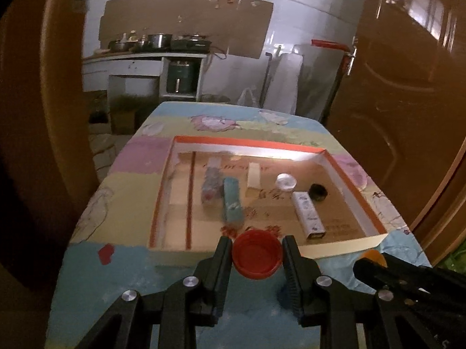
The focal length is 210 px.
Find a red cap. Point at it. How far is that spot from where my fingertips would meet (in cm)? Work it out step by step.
Where the fingertips would meet: at (257, 241), depth ≈ 13.1 cm
Red cap: at (257, 251), depth ≈ 11.9 cm
Forward = object depth − fingertip depth = 11.9 − 13.1 = -1.2 cm
Right of the fingertips ≈ 0.0 cm
Down from the fingertips ≈ 0.3 cm
Straight-line distance = √(forward² + right² + down²) = √((-1.2)² + 0.0² + 0.3²) = 1.2 cm
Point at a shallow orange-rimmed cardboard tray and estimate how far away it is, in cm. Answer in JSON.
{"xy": [186, 230], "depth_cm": 22.7}
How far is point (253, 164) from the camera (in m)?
0.321
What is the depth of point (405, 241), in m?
0.291
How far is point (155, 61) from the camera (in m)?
1.234
